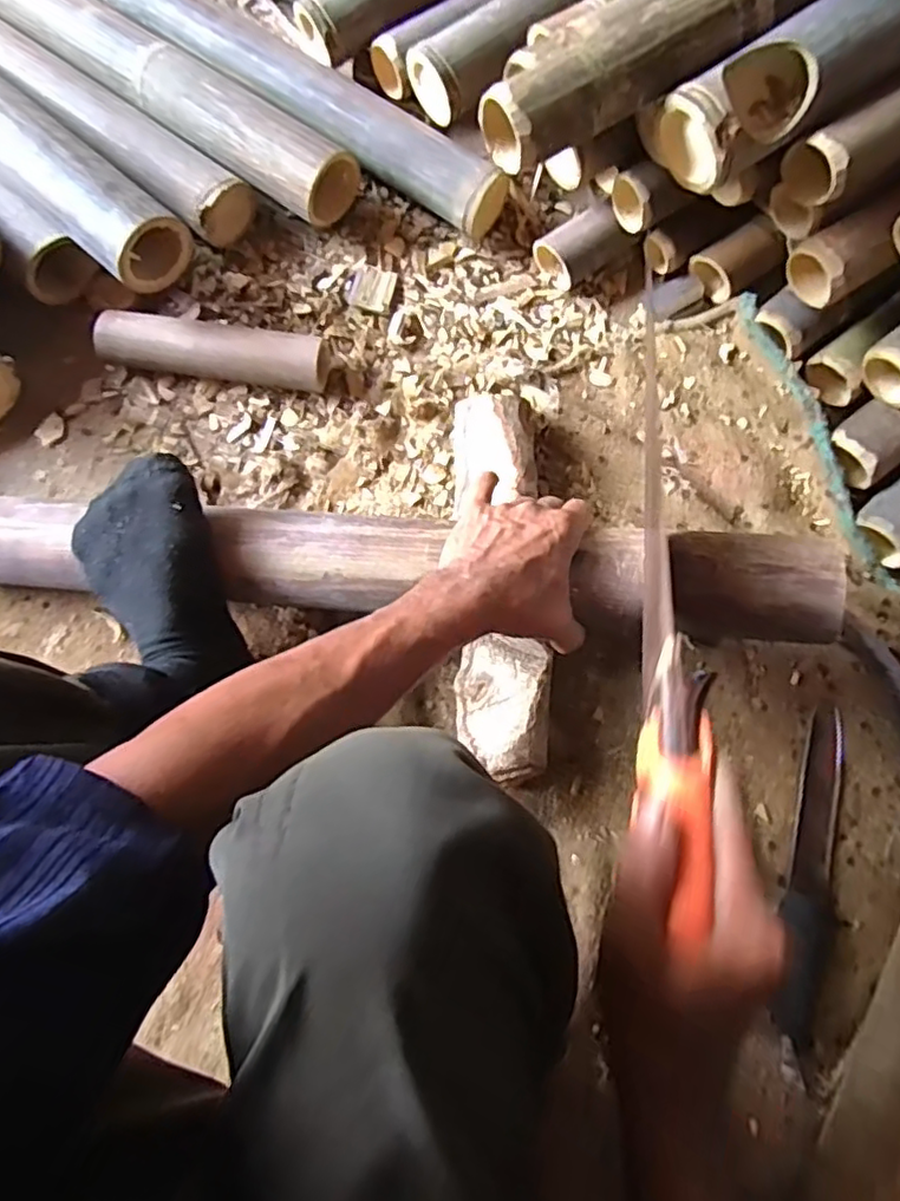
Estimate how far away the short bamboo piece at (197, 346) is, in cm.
68.3
